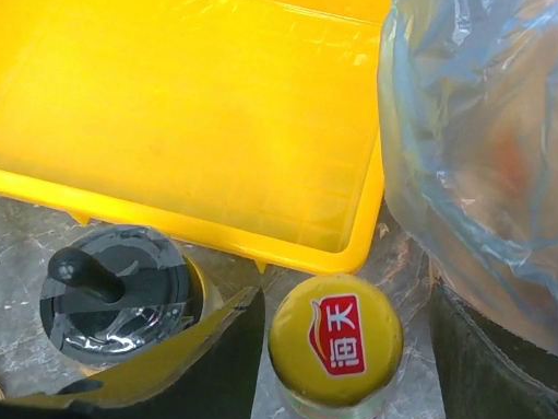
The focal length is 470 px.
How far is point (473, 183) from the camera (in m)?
0.102
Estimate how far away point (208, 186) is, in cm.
33.3
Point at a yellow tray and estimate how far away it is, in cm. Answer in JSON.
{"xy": [157, 103], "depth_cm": 35.6}
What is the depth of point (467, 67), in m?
0.096
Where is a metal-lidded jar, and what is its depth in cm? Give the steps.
Pixel: (334, 334)
Endpoints: (270, 355), (401, 355)
Size in pixels = 401 - 270 = 131 px
Physical size: about 3.1 cm
Depth = focal length * physical size / size in pixels = 470 * 3.1 / 131 = 11.1 cm
